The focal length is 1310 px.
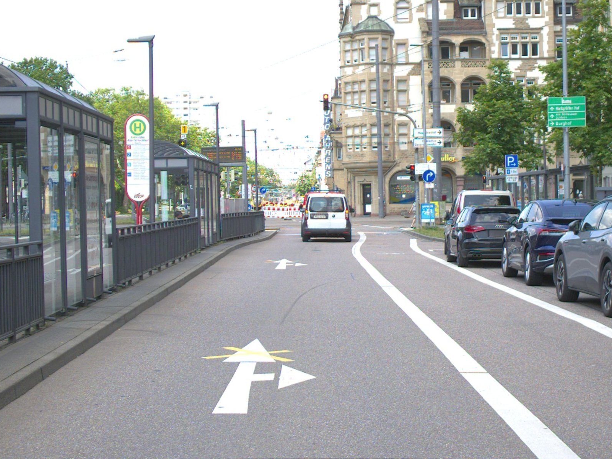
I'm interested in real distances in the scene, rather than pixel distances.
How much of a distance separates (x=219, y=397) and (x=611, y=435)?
10.3 ft

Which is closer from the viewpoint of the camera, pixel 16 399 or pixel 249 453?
pixel 249 453

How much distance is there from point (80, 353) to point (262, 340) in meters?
2.48

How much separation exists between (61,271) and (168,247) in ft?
33.5

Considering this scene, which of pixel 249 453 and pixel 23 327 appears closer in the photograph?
pixel 249 453

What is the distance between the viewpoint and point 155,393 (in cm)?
1035

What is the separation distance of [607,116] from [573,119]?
173 inches

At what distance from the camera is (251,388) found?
34.8 feet

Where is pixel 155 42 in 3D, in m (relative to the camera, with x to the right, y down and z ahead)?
(-2.97, -3.66, 25.88)

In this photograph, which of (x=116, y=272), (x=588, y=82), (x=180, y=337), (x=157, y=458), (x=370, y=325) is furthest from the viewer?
(x=588, y=82)

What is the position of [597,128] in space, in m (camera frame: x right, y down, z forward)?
(8.63, -2.95, 38.64)

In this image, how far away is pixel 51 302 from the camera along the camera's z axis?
45.8 ft

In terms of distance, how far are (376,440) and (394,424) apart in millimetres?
553

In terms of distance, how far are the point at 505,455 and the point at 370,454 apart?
0.81m

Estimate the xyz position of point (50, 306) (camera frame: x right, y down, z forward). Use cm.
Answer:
(-273, 82, 1403)

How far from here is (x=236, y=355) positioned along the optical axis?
12.8 metres

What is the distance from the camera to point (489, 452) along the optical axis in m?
7.92

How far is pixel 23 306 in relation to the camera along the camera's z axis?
12671 mm

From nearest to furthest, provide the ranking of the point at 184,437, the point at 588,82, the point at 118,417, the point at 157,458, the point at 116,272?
the point at 157,458
the point at 184,437
the point at 118,417
the point at 116,272
the point at 588,82

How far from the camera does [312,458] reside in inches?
308

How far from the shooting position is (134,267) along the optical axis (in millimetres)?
20215

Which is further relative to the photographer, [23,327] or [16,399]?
[23,327]

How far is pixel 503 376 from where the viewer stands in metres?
11.4
